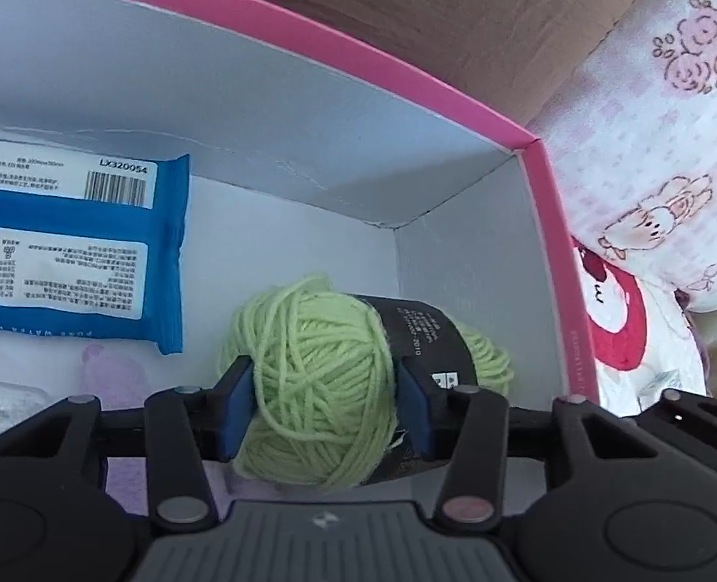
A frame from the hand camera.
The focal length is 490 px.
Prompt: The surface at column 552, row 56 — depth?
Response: 8.9 inches

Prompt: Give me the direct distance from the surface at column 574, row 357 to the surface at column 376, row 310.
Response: 3.3 inches

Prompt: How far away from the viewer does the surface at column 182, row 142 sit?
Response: 7.5 inches

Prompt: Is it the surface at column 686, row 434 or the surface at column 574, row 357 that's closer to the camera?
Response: the surface at column 686, row 434

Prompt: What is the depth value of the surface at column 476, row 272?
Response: 9.0 inches

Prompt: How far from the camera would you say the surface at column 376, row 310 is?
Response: 6.2 inches

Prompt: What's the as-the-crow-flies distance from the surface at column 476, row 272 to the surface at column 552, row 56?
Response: 5.0 inches

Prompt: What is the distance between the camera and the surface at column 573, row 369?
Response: 6.9 inches

